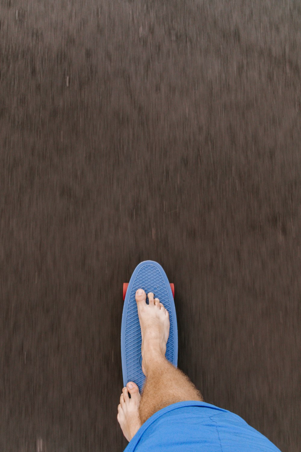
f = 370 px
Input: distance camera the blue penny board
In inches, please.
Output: 38.7 inches
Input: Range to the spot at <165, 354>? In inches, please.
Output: 37.8 inches
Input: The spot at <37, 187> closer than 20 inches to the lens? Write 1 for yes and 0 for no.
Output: 0
